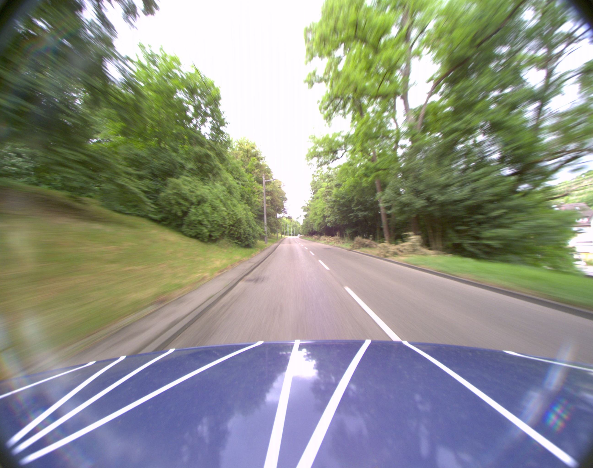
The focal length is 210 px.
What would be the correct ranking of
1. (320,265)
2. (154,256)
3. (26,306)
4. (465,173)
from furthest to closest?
(465,173), (320,265), (154,256), (26,306)

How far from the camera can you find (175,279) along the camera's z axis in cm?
655

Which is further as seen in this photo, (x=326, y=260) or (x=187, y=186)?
(x=187, y=186)

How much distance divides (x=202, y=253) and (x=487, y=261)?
14.4 meters

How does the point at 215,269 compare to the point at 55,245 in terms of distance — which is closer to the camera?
the point at 55,245

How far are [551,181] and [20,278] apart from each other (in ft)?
68.9

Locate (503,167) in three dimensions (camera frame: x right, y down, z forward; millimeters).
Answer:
(9717, -3112, 9781)

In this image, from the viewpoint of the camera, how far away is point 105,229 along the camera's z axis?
8913 mm

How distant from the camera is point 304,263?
1202 cm

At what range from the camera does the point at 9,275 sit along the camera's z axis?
13.7 ft

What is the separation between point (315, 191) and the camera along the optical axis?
4236cm

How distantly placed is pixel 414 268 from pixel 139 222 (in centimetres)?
1480

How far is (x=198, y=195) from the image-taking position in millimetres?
13483

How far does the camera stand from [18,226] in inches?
242

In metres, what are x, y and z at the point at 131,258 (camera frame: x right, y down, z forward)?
(-5.39, 0.82, 6.86)

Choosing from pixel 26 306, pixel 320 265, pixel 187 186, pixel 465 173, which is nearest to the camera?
pixel 26 306

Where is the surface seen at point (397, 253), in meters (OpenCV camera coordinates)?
(5.41, 1.05, 11.12)

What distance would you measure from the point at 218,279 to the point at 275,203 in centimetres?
3927

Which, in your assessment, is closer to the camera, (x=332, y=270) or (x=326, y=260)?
(x=332, y=270)

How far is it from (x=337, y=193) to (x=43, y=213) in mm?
21493

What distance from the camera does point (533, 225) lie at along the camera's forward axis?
790cm

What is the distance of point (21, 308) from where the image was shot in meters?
3.53

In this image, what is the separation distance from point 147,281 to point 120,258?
5.49 ft
